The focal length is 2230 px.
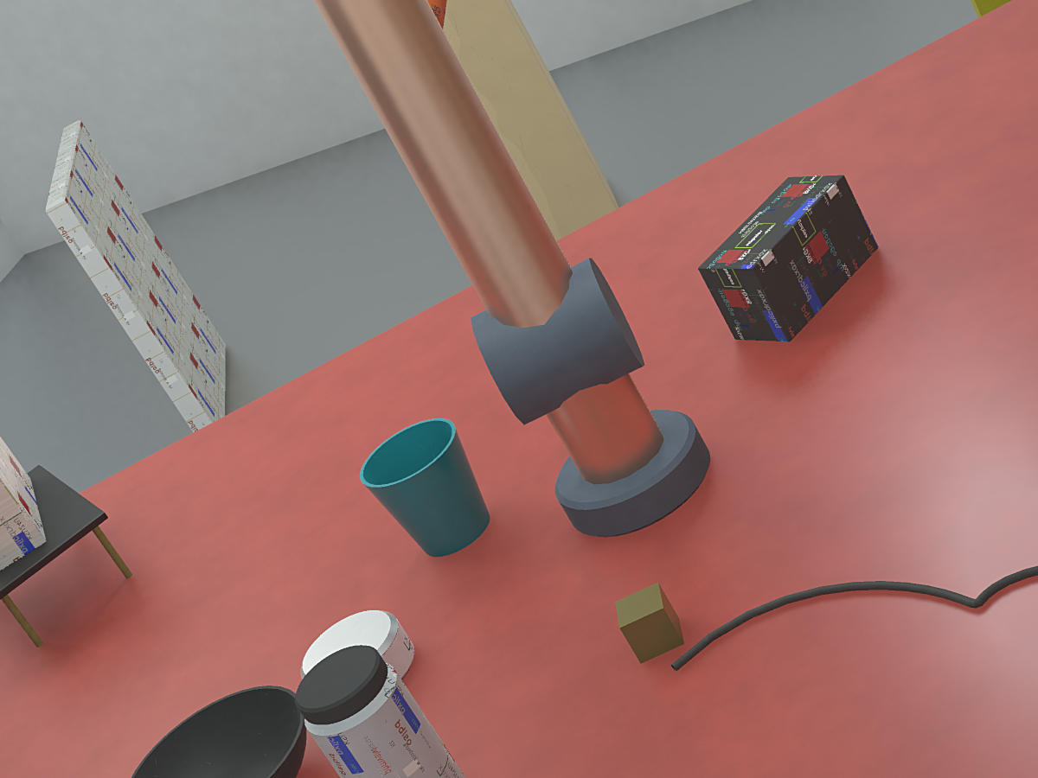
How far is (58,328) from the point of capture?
535.3 cm

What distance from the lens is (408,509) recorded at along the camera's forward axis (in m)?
1.79

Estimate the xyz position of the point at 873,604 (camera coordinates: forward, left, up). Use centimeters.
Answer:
(148.4, -23.5, -14.3)

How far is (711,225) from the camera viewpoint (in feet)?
6.89

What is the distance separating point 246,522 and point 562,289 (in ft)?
1.73

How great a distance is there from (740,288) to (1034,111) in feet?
1.13

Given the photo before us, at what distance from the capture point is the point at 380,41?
1.57 meters

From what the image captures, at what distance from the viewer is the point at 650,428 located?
1715 mm

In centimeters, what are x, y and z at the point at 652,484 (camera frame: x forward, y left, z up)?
(168.8, -10.1, -7.2)

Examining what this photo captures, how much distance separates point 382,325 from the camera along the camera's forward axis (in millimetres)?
4408

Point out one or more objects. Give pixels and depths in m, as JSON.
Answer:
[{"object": "cube", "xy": [649, 622], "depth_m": 1.542}]

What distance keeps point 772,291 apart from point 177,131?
13.050ft

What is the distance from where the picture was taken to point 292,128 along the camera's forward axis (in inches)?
216.53

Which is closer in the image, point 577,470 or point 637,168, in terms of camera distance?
point 577,470

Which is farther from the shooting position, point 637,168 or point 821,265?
point 637,168

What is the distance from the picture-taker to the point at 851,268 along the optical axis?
74.00 inches

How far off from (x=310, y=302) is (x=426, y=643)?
302.7 centimetres

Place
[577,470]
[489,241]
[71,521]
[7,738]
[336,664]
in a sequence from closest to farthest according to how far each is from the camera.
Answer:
[336,664] → [489,241] → [577,470] → [7,738] → [71,521]
